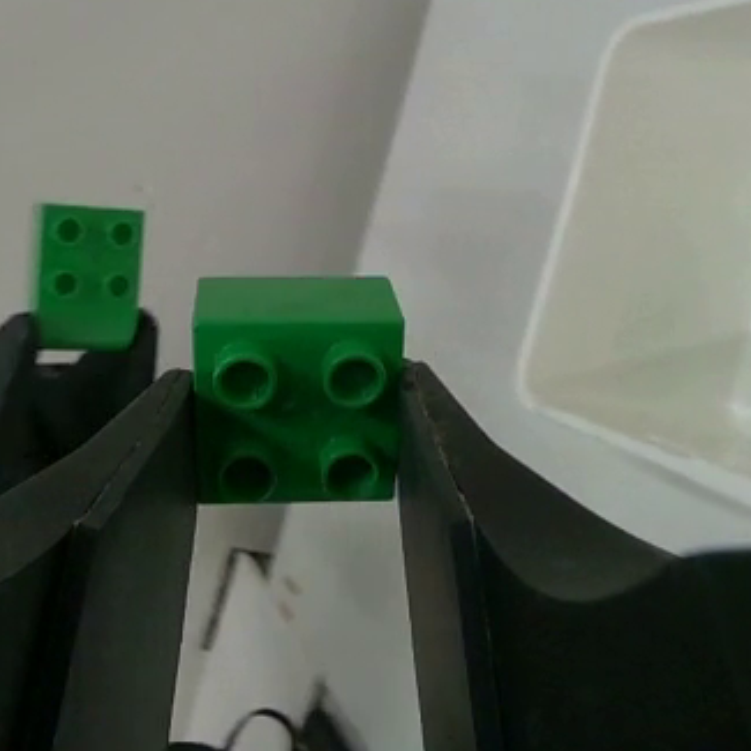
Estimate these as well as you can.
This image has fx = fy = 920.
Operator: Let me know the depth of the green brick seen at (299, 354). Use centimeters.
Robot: About 13.2 cm from the camera.
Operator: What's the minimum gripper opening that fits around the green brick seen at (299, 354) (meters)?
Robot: I'd estimate 0.029 m.
